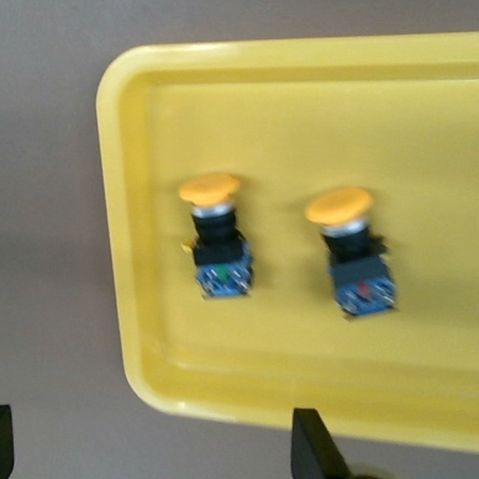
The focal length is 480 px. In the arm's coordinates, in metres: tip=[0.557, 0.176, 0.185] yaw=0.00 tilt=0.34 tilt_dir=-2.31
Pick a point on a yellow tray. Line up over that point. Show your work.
Yellow tray: pixel (456, 126)
Where the gripper would land: (227, 252)
Offset right in the picture ≈ 0.130 m
Offset up in the picture ≈ 0.079 m
Picture right, in the arm's axes = (cos(yaw), sin(yaw)) = (cos(0.00), sin(0.00)) = (1.000, 0.000)
Picture up, in the arm's axes = (-sin(yaw), cos(yaw)) = (0.000, 1.000)
Move = offset right × picture right + offset up × picture up = 0.130 × (1.000, 0.000) + 0.079 × (0.000, 1.000) = (0.130, 0.079) m
Target = tip + move = (0.557, 0.176) + (0.130, 0.079) = (0.687, 0.255) m
Length of the move = √(0.130² + 0.079²) = 0.152 m
Lined up before the move (within 0.02 m)? 0.152 ≥ 0.02, so no
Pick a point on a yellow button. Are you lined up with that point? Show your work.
Yellow button: pixel (341, 206)
Where the gripper would land: (227, 252)
Offset right in the picture ≈ 0.067 m
Offset up in the picture ≈ 0.035 m
Picture right, in the arm's axes = (cos(yaw), sin(yaw)) = (cos(0.00), sin(0.00)) = (1.000, 0.000)
Picture up, in the arm's axes = (-sin(yaw), cos(yaw)) = (0.000, 1.000)
Move = offset right × picture right + offset up × picture up = 0.067 × (1.000, 0.000) + 0.035 × (0.000, 1.000) = (0.067, 0.035) m
Target = tip + move = (0.557, 0.176) + (0.067, 0.035) = (0.624, 0.211) m
Length of the move = √(0.067² + 0.035²) = 0.076 m
Lined up (within 0.02 m)? 0.076 ≥ 0.02, so no
